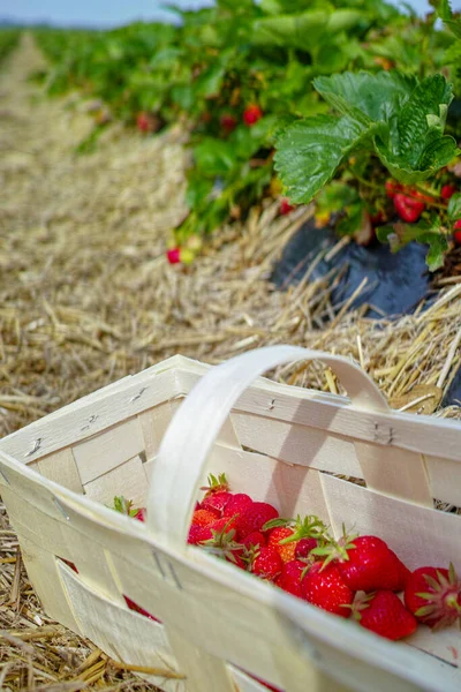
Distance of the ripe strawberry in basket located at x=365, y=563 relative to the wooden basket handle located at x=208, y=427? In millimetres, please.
143 millimetres
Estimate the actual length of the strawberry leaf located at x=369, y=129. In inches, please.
4.8 inches
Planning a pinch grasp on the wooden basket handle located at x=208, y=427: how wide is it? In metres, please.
0.022 metres
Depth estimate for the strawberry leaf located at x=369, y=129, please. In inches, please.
28.3 inches
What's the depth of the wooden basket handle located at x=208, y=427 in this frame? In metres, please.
0.511 metres
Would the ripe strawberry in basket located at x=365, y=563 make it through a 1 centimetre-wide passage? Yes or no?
No
